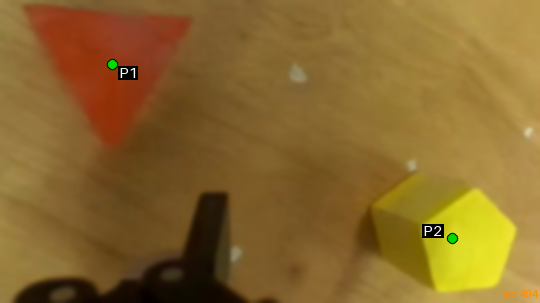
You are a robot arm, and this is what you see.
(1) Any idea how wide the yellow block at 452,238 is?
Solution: roughly 0.054 meters
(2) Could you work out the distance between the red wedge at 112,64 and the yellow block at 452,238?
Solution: roughly 0.136 meters
